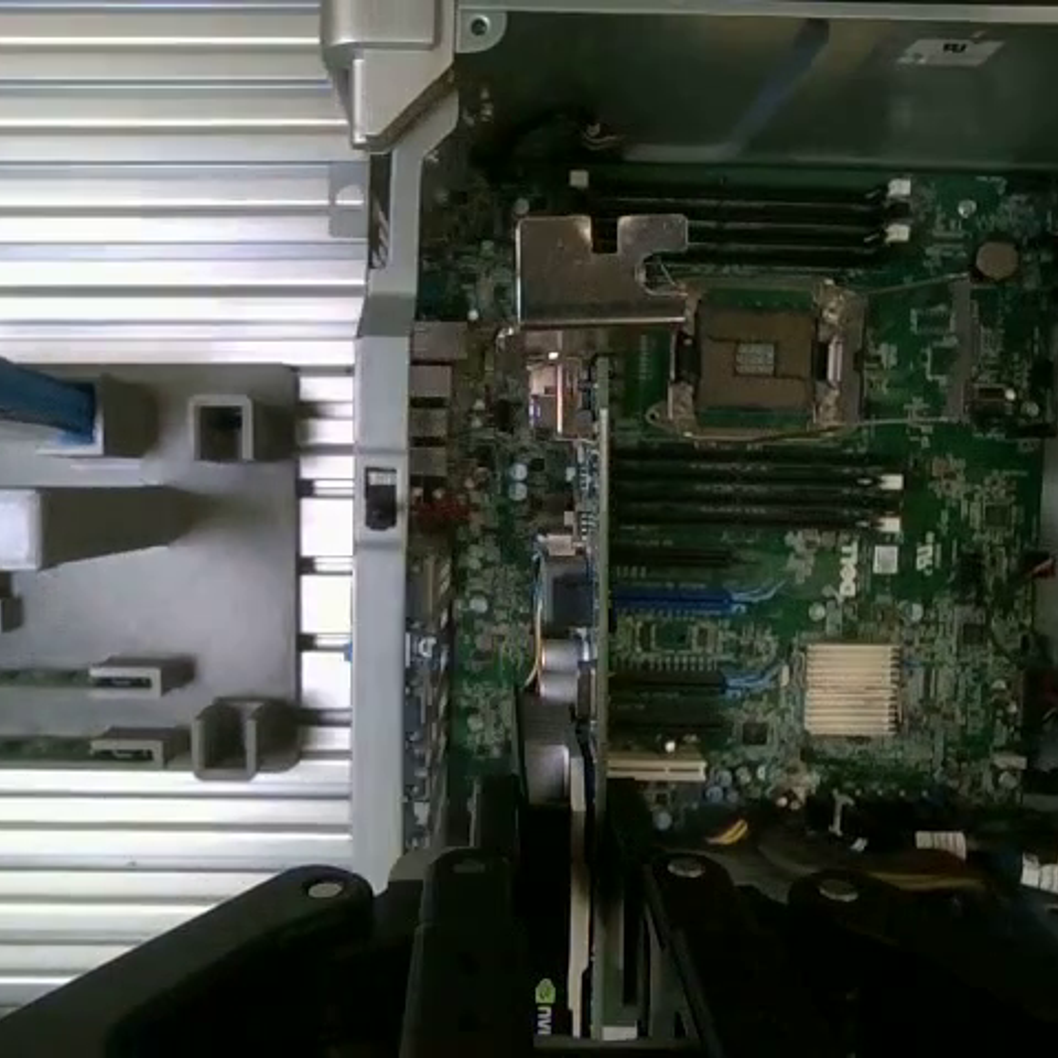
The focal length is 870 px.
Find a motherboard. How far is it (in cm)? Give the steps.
Location: (794, 594)
Edge pixels: (723, 811), (739, 172)
Apparent size = √((739 - 723)² + (811 - 172)²) = 639 px
True size ≈ 30.5 cm
Distance = focal length · true size / apparent size = 870 · 30.5 / 639 = 41.5 cm
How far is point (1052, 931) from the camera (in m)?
0.359
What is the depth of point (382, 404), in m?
0.267
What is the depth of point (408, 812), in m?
0.309
